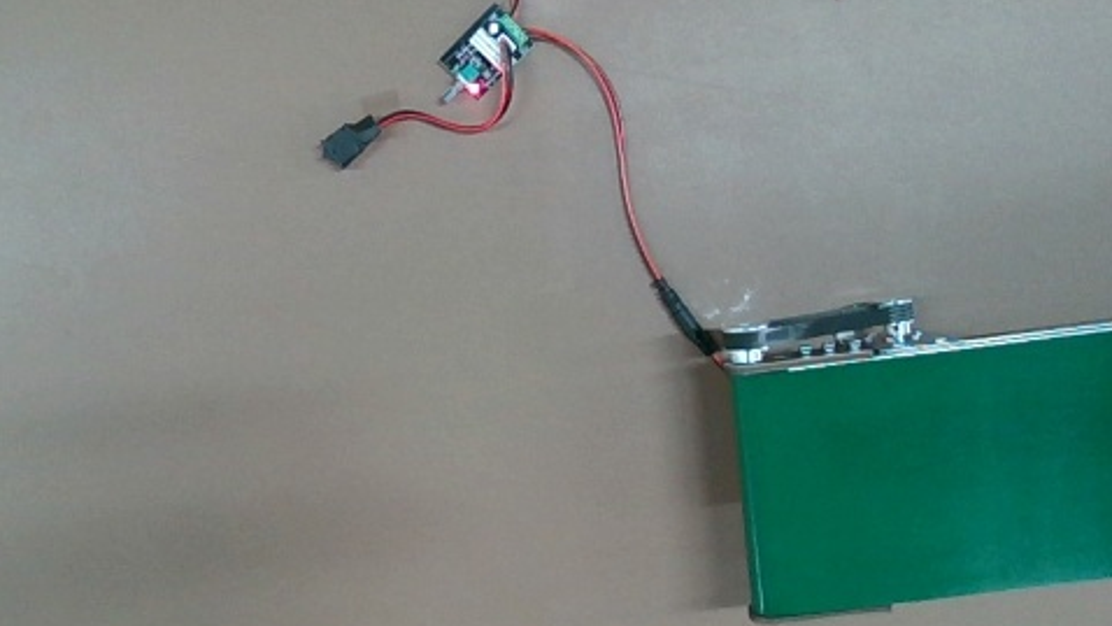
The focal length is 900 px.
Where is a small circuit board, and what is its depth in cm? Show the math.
Position in the image: (478, 59)
Edge pixels: (445, 93), (515, 22)
Span in the image = √((515 - 445)² + (93 - 22)²) = 100 px
True span ≈ 6.1 cm
Distance from the camera = focal length · true span / span in the image = 900 · 6.1 / 100 = 54.9 cm
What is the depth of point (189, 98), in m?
0.576
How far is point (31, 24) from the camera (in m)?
0.573
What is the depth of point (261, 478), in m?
0.604
